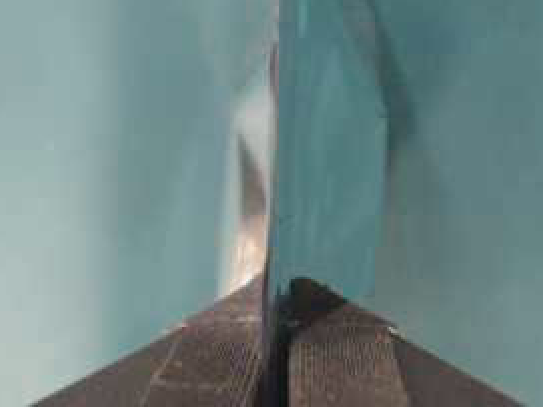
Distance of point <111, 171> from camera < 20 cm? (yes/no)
No
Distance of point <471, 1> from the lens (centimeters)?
28.7 cm
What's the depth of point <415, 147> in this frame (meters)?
0.297 m
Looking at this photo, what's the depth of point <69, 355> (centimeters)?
31.6 cm
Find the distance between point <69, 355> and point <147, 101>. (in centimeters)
6.6 cm
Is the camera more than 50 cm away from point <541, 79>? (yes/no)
No
